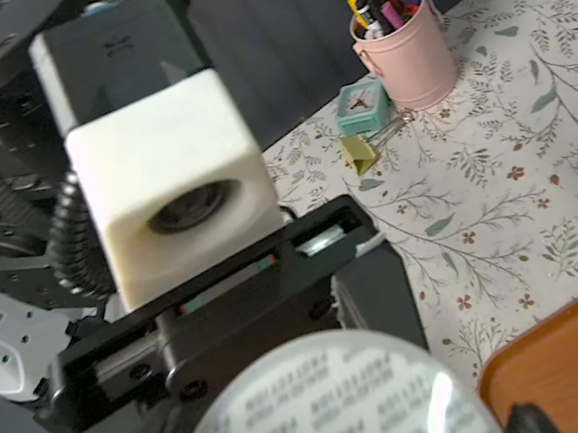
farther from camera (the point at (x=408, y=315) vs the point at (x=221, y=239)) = the point at (x=408, y=315)
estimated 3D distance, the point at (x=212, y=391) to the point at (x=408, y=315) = 5.7 centimeters
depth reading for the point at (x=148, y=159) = 10.2 centimeters
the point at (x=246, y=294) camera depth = 16.6 centimeters
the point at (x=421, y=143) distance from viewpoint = 62.8 centimeters
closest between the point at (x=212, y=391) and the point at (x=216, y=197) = the point at (x=216, y=197)
